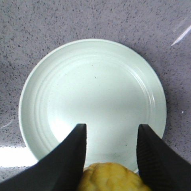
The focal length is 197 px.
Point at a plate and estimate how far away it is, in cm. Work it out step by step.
Position in the image: (94, 79)
Edge pixels: (21, 95), (165, 109)
Size in pixels = √((165 - 21)² + (109 - 95)²) = 145 px
Actual size ≈ 19.7 cm
Depth = focal length · actual size / size in pixels = 197 · 19.7 / 145 = 26.8 cm
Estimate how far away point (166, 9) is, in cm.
33.1
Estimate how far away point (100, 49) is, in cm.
28.5
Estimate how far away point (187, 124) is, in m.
0.313
